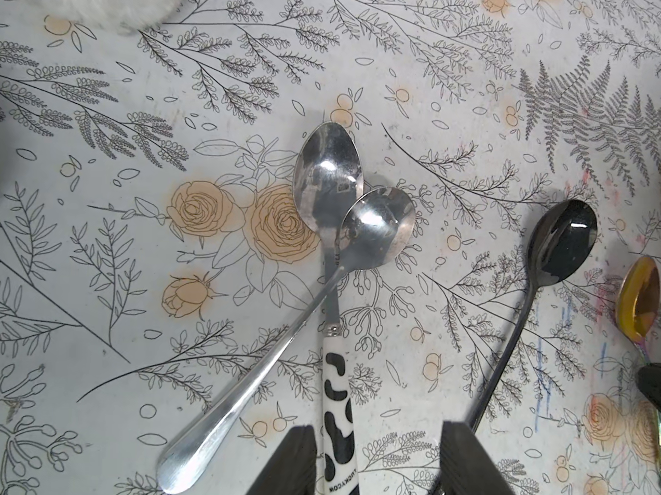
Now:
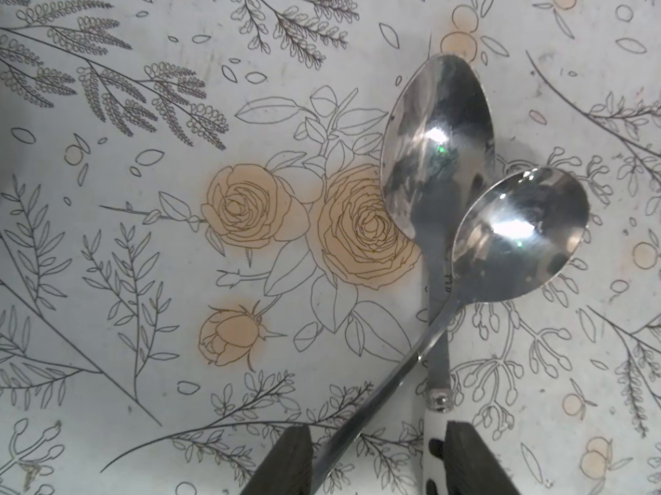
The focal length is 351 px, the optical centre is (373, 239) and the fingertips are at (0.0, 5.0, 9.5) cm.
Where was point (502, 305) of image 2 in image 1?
[371, 272]
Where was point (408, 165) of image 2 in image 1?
[311, 185]
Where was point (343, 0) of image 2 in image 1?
[268, 84]
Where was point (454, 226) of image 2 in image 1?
[339, 223]
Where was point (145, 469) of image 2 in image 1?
[114, 397]
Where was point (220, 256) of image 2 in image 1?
[180, 241]
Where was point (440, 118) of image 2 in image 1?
[329, 158]
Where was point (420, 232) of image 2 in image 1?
[320, 227]
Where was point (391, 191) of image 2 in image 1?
[299, 201]
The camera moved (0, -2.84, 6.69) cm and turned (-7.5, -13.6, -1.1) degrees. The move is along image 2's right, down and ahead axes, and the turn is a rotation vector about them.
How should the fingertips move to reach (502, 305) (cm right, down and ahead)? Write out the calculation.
Same point in image 1: (371, 272)
Lens distortion: small
Without the rotation = (371, 272) rotated by (7.5, 13.6, 1.1) degrees = (456, 227)
Disparity in y = 227 - 305 = -78 px
Pixels from centre = 227 - 239 = -12 px
Depth = (focal length * move down - pixels from centre * move ahead) / disparity = (351 * (-2.84) - (-12) * 6.69) / (-78) = (-996.84 - (-80.28)) / (-78) = -916.56 / (-78) = 11.8 cm
Right of the camera = (x - centre x) * depth / focal length = (502 - 373) * 11.8 / 351 = 4.3 cm
Down from the camera = (y - centre y) * depth / focal length = (305 - 239) * 11.8 / 351 = 2.2 cm
From the fingertips = (right, down, depth) - fingertips = (4.3, 2.2, 11.8) - (0.0, 5.0, 9.5) = (4.3, -2.8, 2.3) cm
Would the fingertips close on that exact spot? no
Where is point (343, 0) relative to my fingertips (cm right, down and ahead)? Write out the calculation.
Same point in image 1: (268, 84)
Lens distortion: small
Without the rotation = (268, 84) rotated by (7.5, 13.6, 1.1) degrees = (354, 32)
Disparity in y = 32 - 0 = 32 px
Pixels from centre = 32 - 239 = -207 px
Depth = (focal length * move down - pixels from centre * move ahead) / disparity = (351 * (-2.84) - (-207) * 6.69) / 32 = (-996.84 - (-1384.83)) / 32 = 387.99 / 32 = 12.1 cm
Right of the camera ~ -1.0 cm
Down from the camera ~ -7.8 cm
From the fingertips = (right, down, depth) - fingertips = (-1.0, -7.8, 12.1) - (0.0, 5.0, 9.5) = (-1.0, -12.8, 2.6) cm
Would the fingertips close on that exact spot? no
